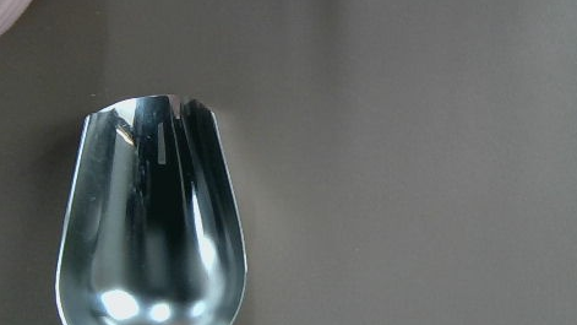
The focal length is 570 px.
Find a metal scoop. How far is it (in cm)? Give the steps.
Location: (156, 238)
Opposite edges: (59, 255), (245, 284)
Size in the image = sqrt((245 - 59)**2 + (284 - 255)**2) = 188 px
Real size ~ 9.9 cm
Depth = focal length * real size / size in the image = 570 * 9.9 / 188 = 30.0 cm
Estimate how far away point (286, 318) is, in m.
0.337
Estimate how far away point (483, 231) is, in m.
0.343
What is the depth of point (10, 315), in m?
0.326
